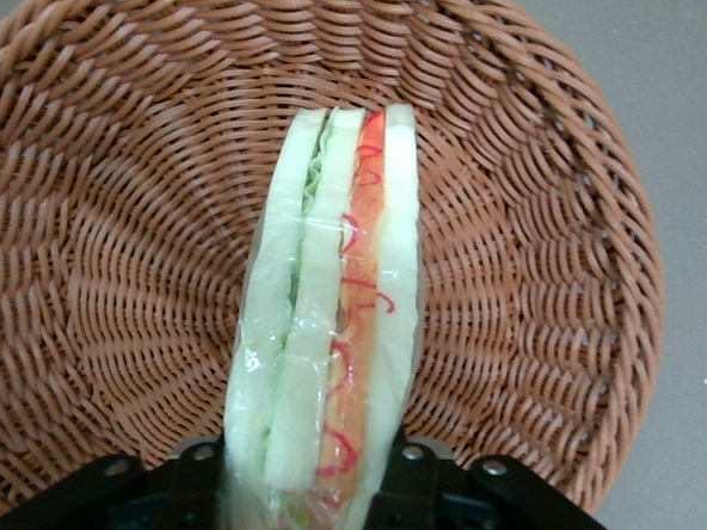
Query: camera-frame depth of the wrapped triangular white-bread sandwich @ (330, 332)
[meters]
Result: ~0.129 meters
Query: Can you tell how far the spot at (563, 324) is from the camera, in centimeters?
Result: ~19.5 centimeters
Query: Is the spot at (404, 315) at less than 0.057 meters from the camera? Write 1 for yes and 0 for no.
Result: 0
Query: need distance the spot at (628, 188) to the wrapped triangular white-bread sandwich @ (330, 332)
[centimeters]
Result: ~11.8 centimeters
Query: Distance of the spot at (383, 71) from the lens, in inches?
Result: ~7.7 inches
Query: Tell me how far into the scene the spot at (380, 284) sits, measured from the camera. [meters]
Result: ~0.137 meters
